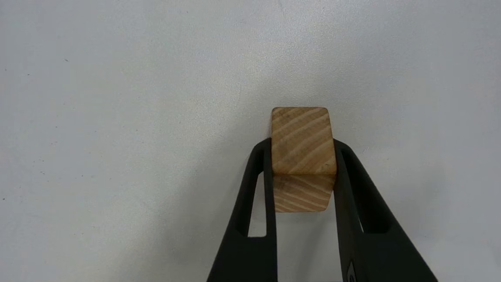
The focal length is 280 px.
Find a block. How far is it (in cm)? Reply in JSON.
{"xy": [302, 147], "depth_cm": 10.5}
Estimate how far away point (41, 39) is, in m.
0.116
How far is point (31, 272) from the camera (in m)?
0.136
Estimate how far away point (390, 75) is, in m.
0.124
